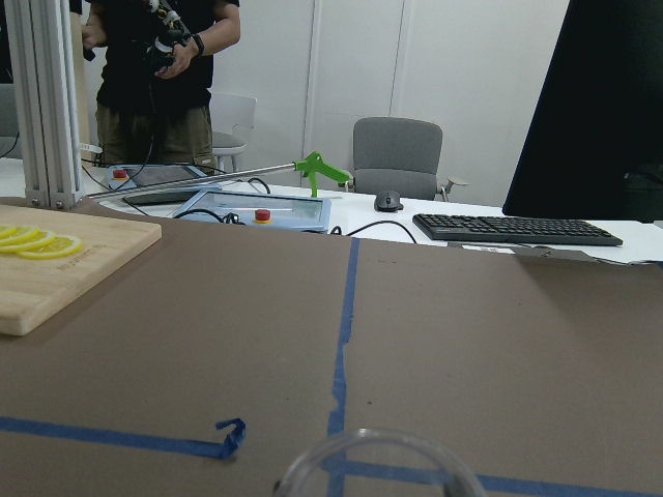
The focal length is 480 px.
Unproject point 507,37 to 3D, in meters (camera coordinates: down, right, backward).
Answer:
(-1.006, 0.838, -2.299)

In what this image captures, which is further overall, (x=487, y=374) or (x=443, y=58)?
(x=443, y=58)

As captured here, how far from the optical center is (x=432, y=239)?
991mm

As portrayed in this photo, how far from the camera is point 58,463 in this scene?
0.825 feet

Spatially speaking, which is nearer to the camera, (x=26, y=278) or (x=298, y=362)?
(x=298, y=362)

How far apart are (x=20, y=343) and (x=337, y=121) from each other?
7.374 feet

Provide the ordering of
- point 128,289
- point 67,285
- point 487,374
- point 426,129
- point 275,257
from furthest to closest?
point 426,129
point 275,257
point 128,289
point 67,285
point 487,374

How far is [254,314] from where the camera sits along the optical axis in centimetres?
42.2

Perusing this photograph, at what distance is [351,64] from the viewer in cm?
236.7

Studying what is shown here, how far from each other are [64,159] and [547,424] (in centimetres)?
60.0

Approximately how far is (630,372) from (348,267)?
283 mm

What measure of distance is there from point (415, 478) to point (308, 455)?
6.0 cm

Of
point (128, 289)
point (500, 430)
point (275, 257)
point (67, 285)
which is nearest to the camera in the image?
point (500, 430)

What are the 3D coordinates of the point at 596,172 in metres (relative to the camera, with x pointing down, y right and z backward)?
(-0.106, 0.375, -0.682)

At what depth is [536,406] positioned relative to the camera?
1.096 feet

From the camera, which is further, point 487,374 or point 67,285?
point 67,285

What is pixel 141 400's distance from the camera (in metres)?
0.304

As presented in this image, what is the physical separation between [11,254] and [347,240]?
0.368 meters

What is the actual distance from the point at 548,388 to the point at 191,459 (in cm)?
25.6

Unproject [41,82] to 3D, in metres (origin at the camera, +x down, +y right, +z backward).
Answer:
(-0.197, -0.347, -0.569)

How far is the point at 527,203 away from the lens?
0.683 m

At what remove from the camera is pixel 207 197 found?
1.037m

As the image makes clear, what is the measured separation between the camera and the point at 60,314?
0.392m
